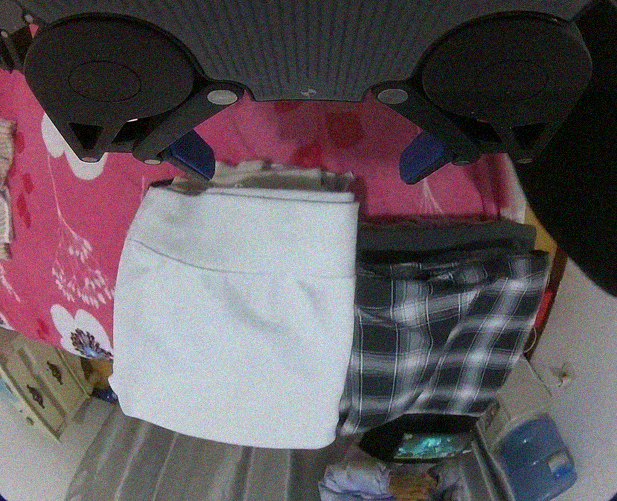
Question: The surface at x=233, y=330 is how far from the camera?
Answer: Approx. 0.234m.

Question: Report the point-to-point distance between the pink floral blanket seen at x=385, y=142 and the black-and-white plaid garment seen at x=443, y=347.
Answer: Approx. 0.232m.

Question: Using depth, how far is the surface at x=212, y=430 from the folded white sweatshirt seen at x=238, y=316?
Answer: Approx. 0.174m.

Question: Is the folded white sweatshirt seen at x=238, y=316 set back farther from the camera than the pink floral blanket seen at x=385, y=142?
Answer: No.

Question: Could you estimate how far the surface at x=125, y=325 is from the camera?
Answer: Approx. 0.260m.

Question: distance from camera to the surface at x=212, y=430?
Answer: Approx. 0.277m.

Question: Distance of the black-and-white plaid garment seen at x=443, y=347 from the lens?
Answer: Approx. 0.230m.

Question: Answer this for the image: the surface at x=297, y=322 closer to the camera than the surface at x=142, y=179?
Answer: Yes.

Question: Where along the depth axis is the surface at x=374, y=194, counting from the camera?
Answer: Approx. 0.336m.

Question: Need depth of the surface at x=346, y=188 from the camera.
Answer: Approx. 0.315m.

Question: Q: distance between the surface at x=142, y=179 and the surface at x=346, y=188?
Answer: Approx. 0.278m.

